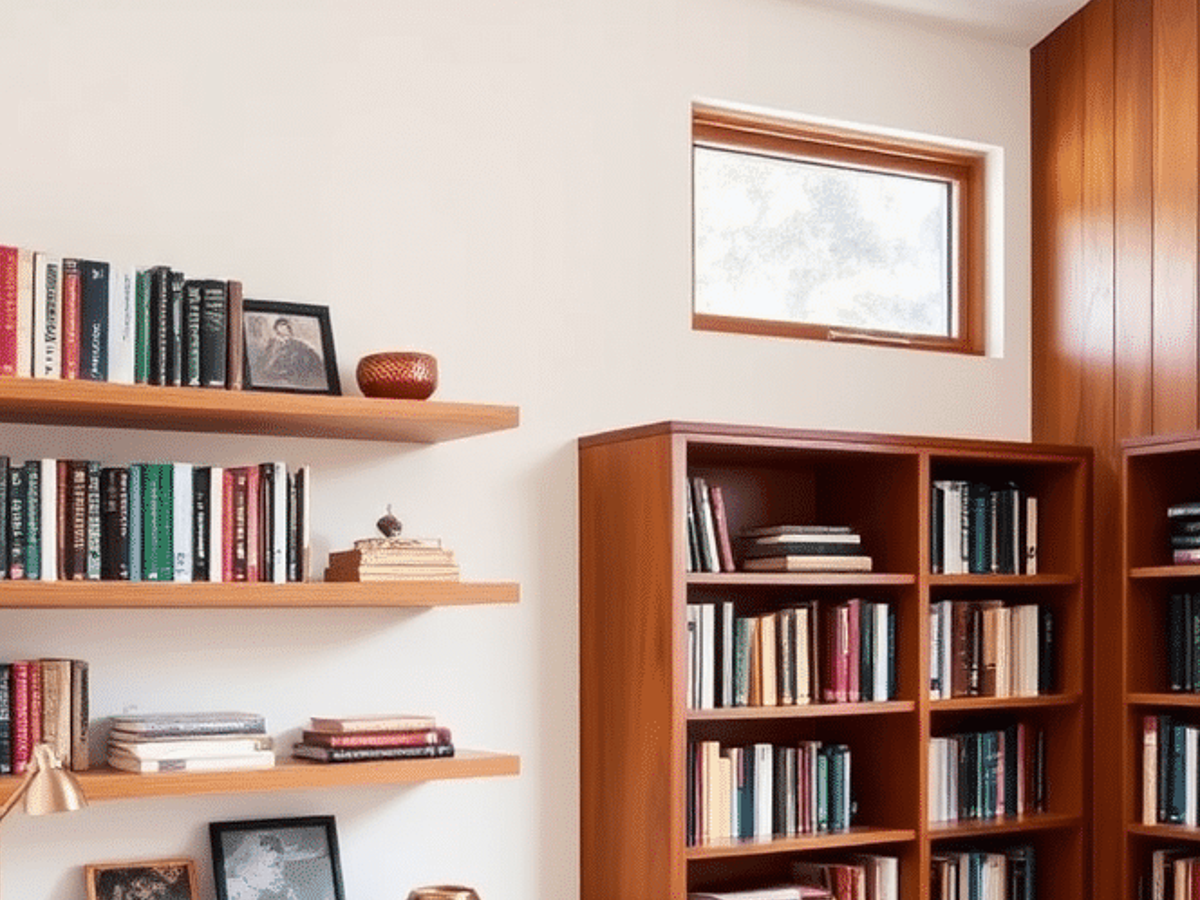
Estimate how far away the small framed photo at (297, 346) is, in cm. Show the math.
Edge pixels: (244, 346), (333, 346)
Actual span ≈ 15.4 cm
Span in the image = 333 - 244 = 89 px
Focal length ≈ 1780 px
Depth = focal length × actual span / span in the image = 1780 × 15.4 / 89 = 308.0 cm
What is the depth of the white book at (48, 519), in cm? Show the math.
Edge pixels: (48, 457), (49, 581)
Actual span ≈ 19.0 cm
Span in the image = √((49 - 48)² + (581 - 457)²) = 124 px
Depth = focal length × actual span / span in the image = 1780 × 19.0 / 124 = 272.7 cm
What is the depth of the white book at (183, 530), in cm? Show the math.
Edge pixels: (183, 463), (182, 583)
Actual span ≈ 19.1 cm
Span in the image = √((183 - 182)² + (583 - 463)²) = 120 px
Depth = focal length × actual span / span in the image = 1780 × 19.1 / 120 = 283.3 cm
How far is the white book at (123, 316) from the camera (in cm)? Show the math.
Edge pixels: (123, 265), (120, 383)
Actual span ≈ 18.3 cm
Span in the image = √((123 - 120)² + (383 - 265)²) = 118 px
Depth = focal length × actual span / span in the image = 1780 × 18.3 / 118 = 276.1 cm
